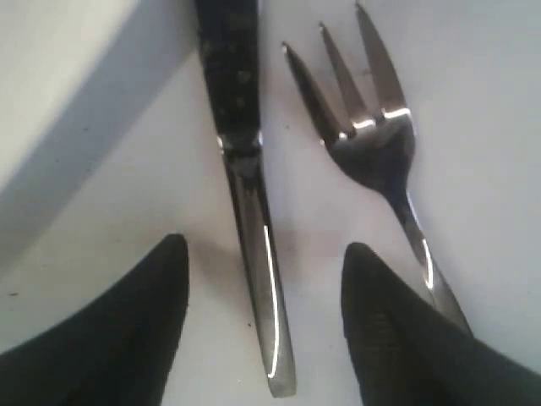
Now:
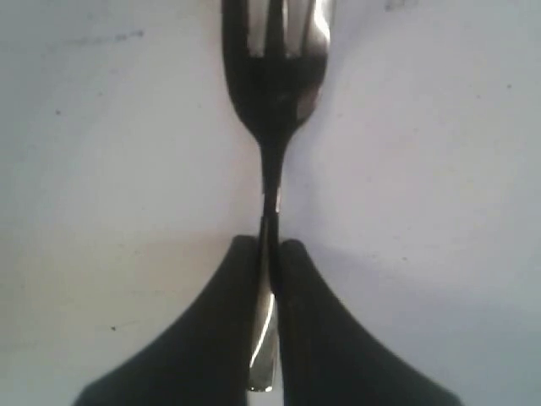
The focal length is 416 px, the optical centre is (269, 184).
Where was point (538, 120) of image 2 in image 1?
out of view
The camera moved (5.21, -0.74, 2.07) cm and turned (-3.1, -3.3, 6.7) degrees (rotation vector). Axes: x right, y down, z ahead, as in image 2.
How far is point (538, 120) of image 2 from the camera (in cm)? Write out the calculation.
In image 1: out of view, so can't triangulate
Estimated depth ≈ 10.6 cm
